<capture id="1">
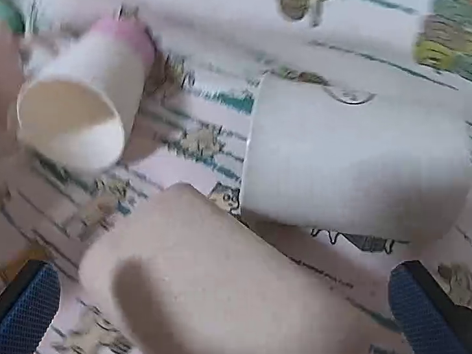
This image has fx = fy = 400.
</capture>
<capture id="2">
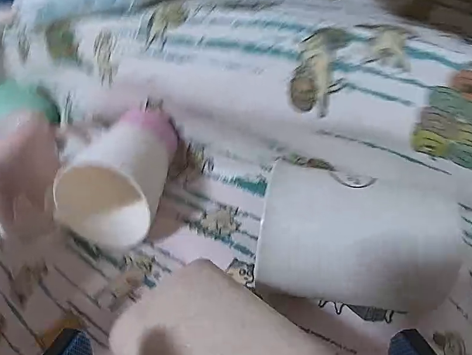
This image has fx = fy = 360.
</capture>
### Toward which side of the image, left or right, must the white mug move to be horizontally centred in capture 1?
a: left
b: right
a

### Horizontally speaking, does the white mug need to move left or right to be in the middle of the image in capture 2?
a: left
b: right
a

